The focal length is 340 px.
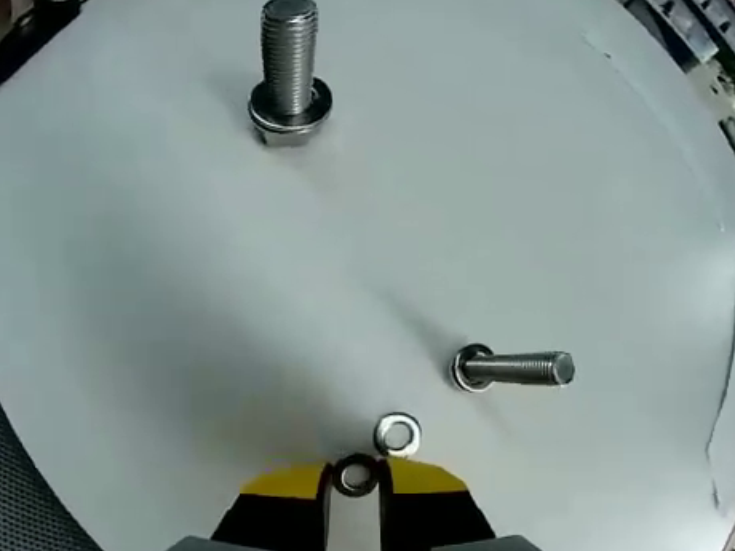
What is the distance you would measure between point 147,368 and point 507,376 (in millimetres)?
131

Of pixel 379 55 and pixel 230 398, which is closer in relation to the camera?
pixel 230 398

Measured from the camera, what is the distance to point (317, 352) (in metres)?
0.12

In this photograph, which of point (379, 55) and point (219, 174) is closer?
point (219, 174)

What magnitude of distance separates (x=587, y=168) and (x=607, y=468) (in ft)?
0.61

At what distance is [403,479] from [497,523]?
0.281ft

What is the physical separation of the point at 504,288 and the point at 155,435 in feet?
0.53

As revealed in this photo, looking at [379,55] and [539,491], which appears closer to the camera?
[539,491]

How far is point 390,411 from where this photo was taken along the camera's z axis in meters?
0.12

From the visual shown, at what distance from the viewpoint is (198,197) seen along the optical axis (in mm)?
129

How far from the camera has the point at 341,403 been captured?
120 mm

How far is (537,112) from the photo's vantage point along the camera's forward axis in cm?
18.4

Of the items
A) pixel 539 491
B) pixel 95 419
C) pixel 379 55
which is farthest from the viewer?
pixel 379 55

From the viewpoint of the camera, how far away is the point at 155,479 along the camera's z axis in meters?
0.10

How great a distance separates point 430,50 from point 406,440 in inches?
8.59

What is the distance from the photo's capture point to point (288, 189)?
0.14 m

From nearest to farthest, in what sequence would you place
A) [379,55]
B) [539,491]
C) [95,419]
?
1. [95,419]
2. [539,491]
3. [379,55]

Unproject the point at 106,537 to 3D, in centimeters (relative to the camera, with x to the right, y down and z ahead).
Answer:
(-11.7, 11.6, 8.2)

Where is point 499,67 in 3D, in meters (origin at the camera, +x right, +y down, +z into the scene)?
(0.093, -0.145, 0.189)

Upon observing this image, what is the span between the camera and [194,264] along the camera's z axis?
4.79 inches

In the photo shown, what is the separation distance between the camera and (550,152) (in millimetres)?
176

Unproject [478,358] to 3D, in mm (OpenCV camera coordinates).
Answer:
(42, 30, 119)

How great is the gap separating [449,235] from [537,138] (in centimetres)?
10.1
